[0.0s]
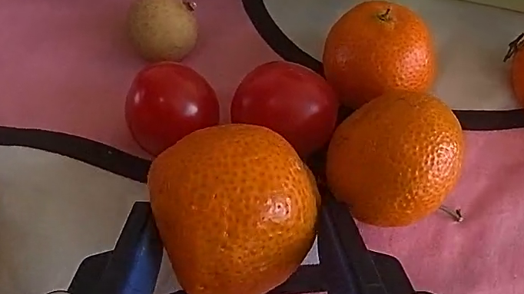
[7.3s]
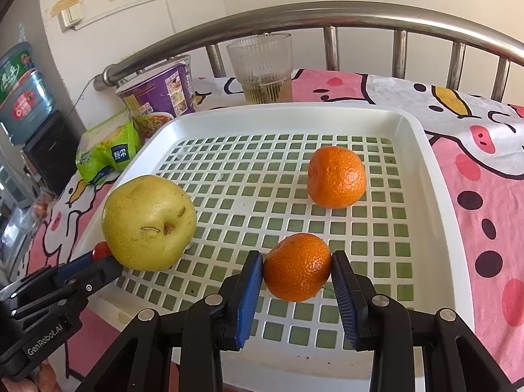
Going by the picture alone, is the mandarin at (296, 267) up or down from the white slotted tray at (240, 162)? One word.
Down.
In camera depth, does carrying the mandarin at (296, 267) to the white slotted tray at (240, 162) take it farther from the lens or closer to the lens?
Farther.
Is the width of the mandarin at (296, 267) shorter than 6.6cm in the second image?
Yes.
